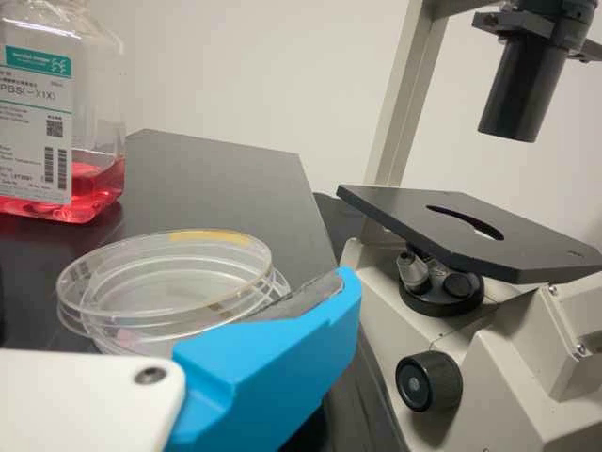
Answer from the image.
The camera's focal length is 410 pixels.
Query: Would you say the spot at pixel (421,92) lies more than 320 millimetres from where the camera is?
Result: Yep.
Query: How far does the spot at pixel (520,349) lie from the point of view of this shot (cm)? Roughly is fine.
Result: I'd estimate 30 centimetres.
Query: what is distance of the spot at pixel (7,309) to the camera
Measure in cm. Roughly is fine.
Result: Close to 18 centimetres.
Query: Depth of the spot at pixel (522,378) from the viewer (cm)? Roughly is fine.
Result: That's 29 centimetres.
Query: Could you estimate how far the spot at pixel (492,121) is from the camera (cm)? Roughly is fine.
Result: The depth is 34 centimetres.
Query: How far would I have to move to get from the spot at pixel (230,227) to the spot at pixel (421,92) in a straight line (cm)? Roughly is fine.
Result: About 27 centimetres.
